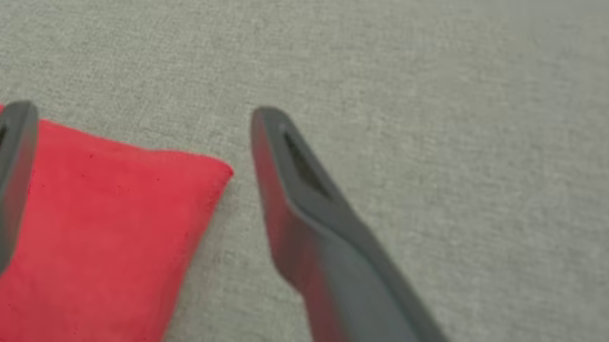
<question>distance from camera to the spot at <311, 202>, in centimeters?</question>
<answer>8.9cm</answer>
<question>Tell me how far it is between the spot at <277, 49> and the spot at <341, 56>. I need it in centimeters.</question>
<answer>2.9cm</answer>
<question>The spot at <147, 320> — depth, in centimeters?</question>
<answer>14.9cm</answer>
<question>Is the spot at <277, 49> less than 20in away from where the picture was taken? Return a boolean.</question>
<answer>true</answer>
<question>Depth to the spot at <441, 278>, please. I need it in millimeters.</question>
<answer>194mm</answer>
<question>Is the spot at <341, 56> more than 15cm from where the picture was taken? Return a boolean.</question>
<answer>true</answer>
